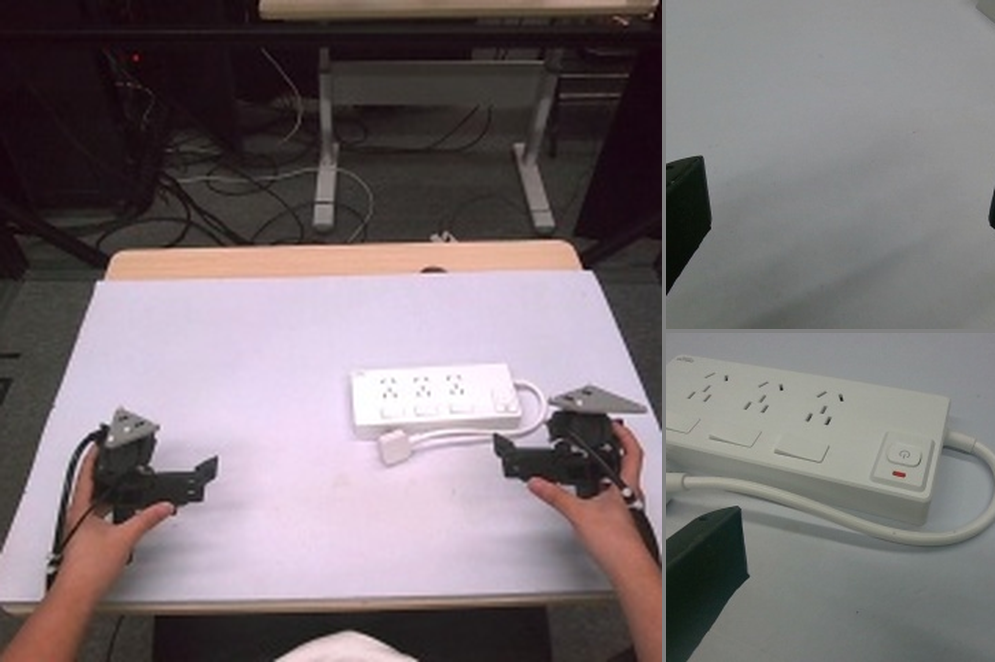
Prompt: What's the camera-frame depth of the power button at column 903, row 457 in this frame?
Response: About 16.2cm

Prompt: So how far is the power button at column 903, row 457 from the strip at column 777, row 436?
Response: About 7.7cm

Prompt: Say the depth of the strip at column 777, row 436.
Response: About 18.4cm

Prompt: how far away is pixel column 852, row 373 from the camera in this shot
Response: About 25.3cm

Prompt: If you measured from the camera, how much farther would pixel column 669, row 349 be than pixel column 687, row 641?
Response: About 23.3cm

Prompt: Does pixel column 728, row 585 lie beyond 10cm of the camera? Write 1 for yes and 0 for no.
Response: 0

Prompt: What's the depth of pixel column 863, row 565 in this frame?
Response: About 15.8cm

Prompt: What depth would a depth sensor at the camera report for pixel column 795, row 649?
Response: About 14.0cm

